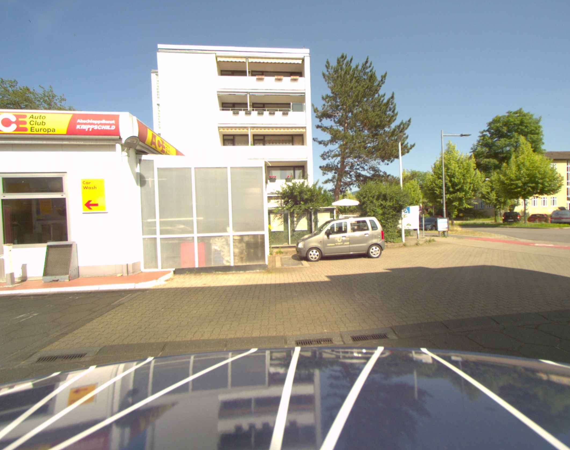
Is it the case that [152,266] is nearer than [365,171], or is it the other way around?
[152,266]

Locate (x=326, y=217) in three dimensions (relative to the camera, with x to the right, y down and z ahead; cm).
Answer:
(213, -38, 1216)

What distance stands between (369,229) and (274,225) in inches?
184

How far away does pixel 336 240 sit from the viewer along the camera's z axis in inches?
362

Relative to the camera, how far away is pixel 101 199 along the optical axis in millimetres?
6785

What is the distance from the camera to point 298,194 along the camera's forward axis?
37.6 ft

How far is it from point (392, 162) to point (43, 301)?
22258 millimetres

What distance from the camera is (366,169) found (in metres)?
23.2

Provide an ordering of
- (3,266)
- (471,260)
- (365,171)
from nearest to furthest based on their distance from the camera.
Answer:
1. (3,266)
2. (471,260)
3. (365,171)

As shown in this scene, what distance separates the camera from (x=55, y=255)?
21.9ft

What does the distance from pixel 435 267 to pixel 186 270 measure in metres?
7.71

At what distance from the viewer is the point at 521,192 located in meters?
22.7

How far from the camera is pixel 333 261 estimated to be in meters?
9.81

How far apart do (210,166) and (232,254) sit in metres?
2.67

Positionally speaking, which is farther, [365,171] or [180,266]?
[365,171]

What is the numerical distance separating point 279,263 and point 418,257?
5488 mm

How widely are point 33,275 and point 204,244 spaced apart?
14.0 ft

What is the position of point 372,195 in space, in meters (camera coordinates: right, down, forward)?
(4.29, -1.45, 11.73)

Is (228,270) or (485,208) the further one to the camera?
(485,208)

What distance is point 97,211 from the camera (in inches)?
267

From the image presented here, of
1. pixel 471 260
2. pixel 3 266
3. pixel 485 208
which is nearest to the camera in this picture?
pixel 3 266

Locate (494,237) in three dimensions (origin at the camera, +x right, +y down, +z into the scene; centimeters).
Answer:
(1472, 88, 1634)

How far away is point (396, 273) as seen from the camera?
274 inches
